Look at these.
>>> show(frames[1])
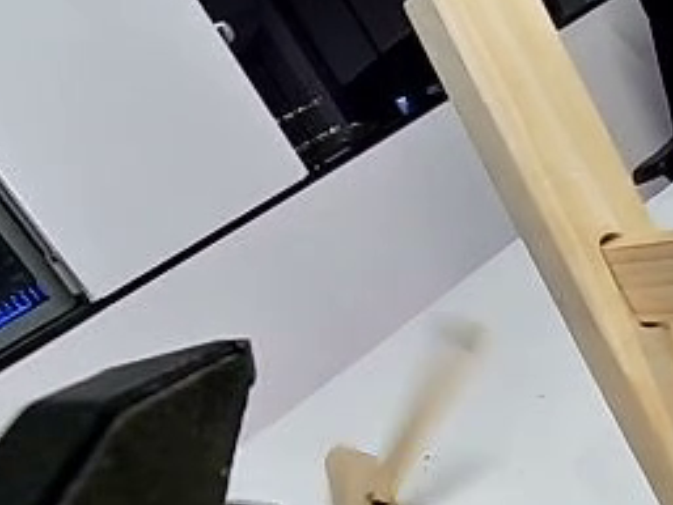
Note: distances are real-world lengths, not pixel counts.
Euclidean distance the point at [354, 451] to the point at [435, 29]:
13.0 inches
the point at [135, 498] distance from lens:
3.0 inches
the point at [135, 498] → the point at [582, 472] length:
14.8 inches
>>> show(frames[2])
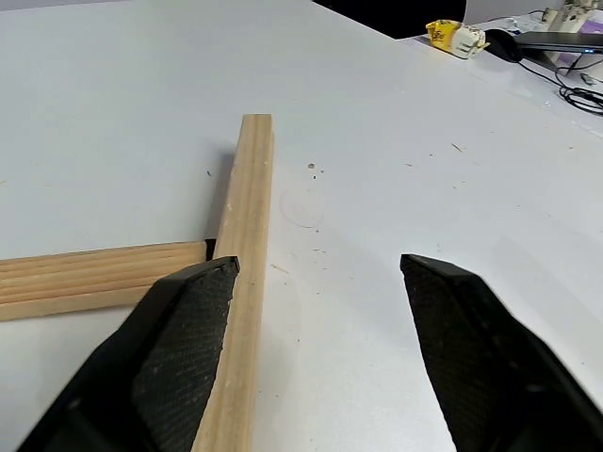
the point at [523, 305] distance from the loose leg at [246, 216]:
7.0 inches
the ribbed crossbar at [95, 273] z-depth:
5.1 inches
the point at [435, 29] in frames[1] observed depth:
9.4 inches
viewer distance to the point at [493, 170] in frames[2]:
10.9 inches
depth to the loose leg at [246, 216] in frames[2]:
5.9 inches
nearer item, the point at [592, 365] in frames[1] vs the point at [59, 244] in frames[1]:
the point at [592, 365] in frames[1]
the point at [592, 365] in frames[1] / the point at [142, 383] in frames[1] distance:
7.2 inches
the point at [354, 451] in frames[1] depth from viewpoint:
19.9 inches
